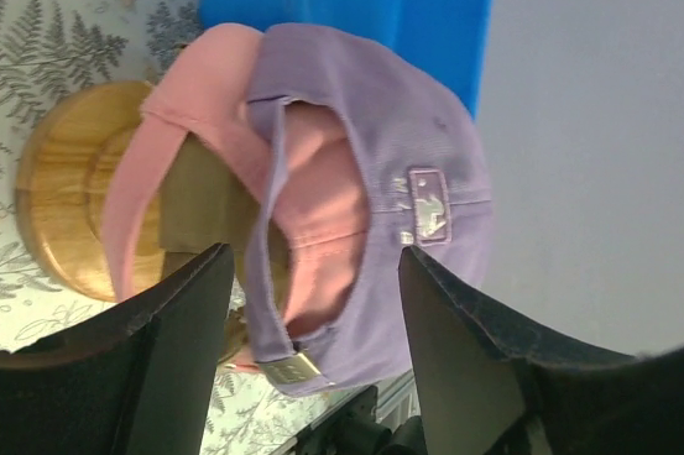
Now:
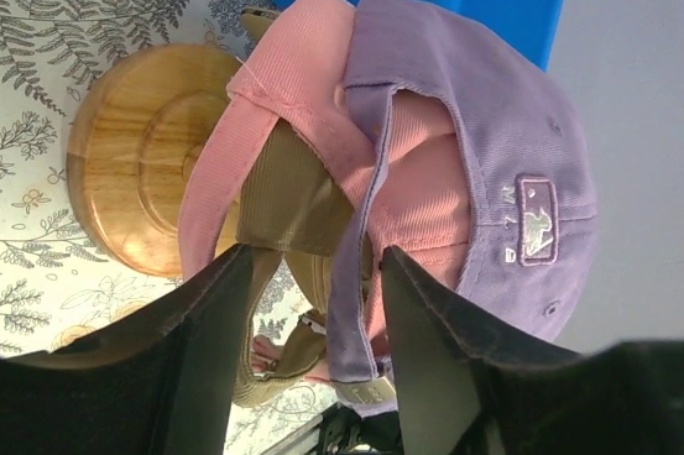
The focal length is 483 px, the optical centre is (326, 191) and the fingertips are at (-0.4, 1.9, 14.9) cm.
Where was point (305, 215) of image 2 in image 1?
[222, 217]
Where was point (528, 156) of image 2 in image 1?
[417, 151]
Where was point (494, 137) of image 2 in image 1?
[383, 136]
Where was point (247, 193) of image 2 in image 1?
[165, 201]
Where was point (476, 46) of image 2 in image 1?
[368, 61]
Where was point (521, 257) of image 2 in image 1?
[417, 239]
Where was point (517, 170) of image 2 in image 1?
[407, 163]
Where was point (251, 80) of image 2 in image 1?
[161, 101]
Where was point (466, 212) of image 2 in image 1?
[363, 202]
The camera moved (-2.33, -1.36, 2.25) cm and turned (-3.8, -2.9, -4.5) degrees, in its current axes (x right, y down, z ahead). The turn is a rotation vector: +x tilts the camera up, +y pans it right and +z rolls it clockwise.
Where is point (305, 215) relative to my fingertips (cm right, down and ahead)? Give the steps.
Match in image 1: (222, 217)
Lens distortion: small
With the camera's turn undone = (222, 217) rotated by (3.8, 2.9, 4.5) degrees = (247, 178)
Parallax in x = 247 - 305 = -58 px
Pixels from centre = 247 - 326 = -79 px
Depth = (focal length · move right - pixels from centre · move ahead) / parallax = (483 · (-2.33) - (-79) · 2.25) / (-58) = (-1125.39 - (-177.75)) / (-58) = -947.64 / (-58) = 16.3 cm
Right of the camera = (x - centre x) · depth / focal length = (305 - 326) · 16.3 / 483 = -0.7 cm
Down from the camera = (y - centre y) · depth / focal length = (215 - 191) · 16.3 / 483 = 0.8 cm
From the fingertips = (right, down, depth) - fingertips = (-0.7, 0.8, 16.3) - (-0.4, 1.9, 14.9) = (-0.3, -1.1, 1.4) cm
Would the fingertips close on that exact spot? no
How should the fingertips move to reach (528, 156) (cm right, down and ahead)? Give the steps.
Match in image 1: (417, 151)
Lens distortion: small
With the camera's turn undone = (417, 151) rotated by (3.8, 2.9, 4.5) degrees = (448, 126)
Parallax in x = 448 - 528 = -80 px
Pixels from centre = 448 - 326 = 122 px
Depth = (focal length · move right - pixels from centre · move ahead) / parallax = (483 · (-2.33) - 122 · 2.25) / (-80) = (-1125.39 - 274.5) / (-80) = -1399.89 / (-80) = 17.5 cm
Right of the camera = (x - centre x) · depth / focal length = (528 - 326) · 17.5 / 483 = 7.3 cm
Down from the camera = (y - centre y) · depth / focal length = (156 - 191) · 17.5 / 483 = -1.3 cm
From the fingertips = (right, down, depth) - fingertips = (7.3, -1.3, 17.5) - (-0.4, 1.9, 14.9) = (7.7, -3.2, 2.6) cm
Would the fingertips close on that exact spot? no
